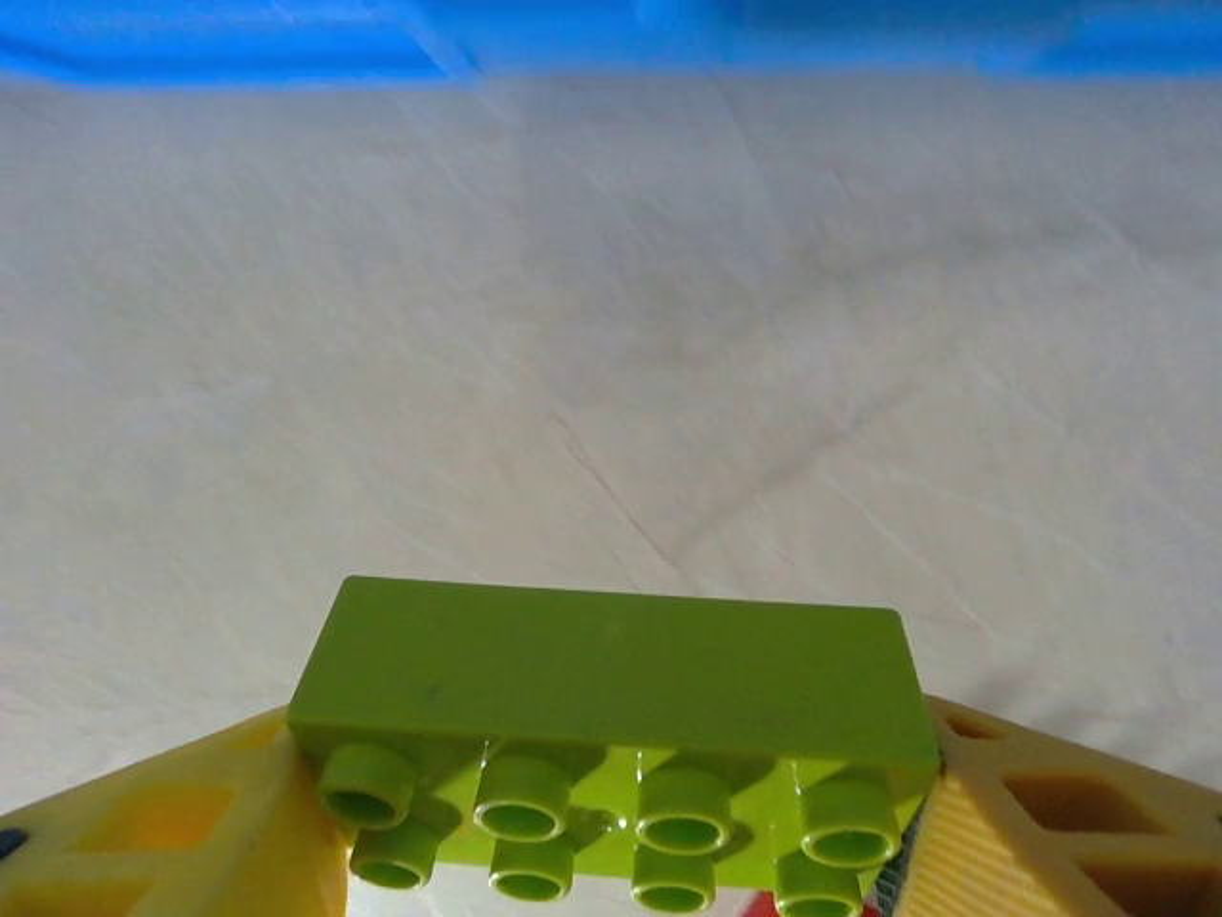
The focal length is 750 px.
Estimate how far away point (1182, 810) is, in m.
0.06
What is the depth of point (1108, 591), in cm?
16.5
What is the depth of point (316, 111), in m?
0.15
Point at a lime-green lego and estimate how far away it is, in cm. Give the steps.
Position in the image: (680, 746)
Opposite edges: (293, 731), (935, 770)
Span in pixels = √((935 − 293)² + (770 − 731)²) = 643 px
Real span ≈ 6.4 cm
Distance = focal length × real span ÷ span in pixels = 750 × 6.4 ÷ 643 = 7.5 cm
